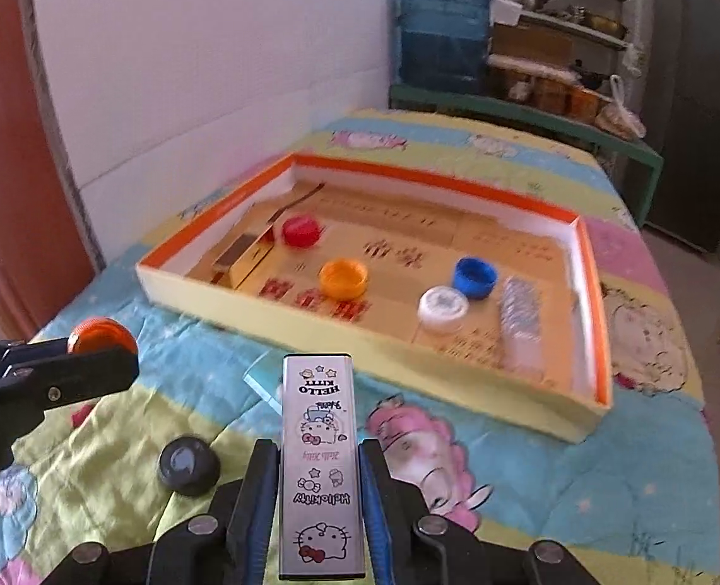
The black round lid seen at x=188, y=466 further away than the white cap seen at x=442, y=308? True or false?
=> False
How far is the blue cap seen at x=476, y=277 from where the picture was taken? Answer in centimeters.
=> 27.0 cm
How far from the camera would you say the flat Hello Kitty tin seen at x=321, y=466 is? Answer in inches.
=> 4.3 in
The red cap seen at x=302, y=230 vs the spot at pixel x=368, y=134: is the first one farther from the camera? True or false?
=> False
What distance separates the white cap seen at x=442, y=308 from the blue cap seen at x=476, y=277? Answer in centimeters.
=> 5.4 cm
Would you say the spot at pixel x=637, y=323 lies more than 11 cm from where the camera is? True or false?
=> True
